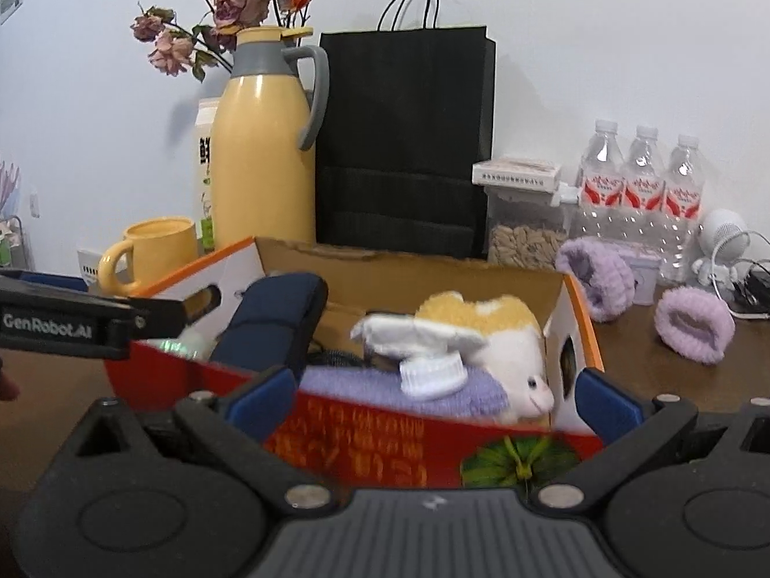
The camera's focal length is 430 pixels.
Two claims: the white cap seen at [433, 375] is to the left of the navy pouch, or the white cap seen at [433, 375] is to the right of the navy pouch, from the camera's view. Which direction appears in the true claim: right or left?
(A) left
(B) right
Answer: (B)
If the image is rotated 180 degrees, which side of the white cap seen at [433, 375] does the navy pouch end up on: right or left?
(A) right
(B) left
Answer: (A)
